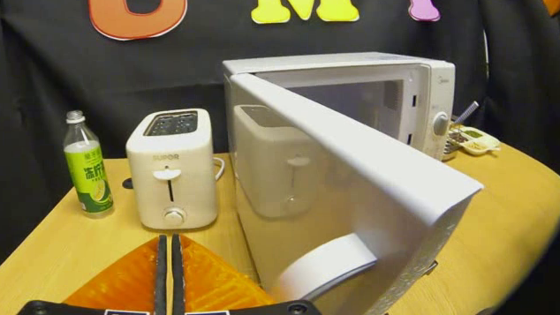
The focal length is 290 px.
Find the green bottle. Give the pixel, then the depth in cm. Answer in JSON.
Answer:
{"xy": [87, 168], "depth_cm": 34.5}

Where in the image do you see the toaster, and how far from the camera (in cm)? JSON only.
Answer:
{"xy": [172, 170], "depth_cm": 33.9}

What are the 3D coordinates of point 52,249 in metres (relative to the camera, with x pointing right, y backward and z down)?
(-0.305, -0.293, 0.173)

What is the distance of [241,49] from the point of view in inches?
27.28

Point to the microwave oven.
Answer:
(433, 101)

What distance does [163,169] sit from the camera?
1.103 ft

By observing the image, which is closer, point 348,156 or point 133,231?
point 348,156

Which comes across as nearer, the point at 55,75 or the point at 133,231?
the point at 133,231

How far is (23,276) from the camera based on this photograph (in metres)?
0.23

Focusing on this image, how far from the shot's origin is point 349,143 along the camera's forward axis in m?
0.14

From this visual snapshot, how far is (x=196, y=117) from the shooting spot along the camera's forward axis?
451mm

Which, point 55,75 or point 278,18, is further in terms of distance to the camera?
point 278,18

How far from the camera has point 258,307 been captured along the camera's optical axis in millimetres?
81

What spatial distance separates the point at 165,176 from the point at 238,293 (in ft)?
0.89

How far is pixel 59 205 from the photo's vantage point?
1.298 ft

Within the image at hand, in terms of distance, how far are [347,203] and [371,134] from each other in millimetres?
43

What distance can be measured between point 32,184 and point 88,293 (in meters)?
0.75

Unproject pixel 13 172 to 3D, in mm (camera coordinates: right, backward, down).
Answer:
(-657, -483, 80)

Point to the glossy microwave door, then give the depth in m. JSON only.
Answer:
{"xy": [367, 180], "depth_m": 0.113}

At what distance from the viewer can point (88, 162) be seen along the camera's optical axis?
34.4 centimetres

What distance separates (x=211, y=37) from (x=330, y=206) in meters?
0.66
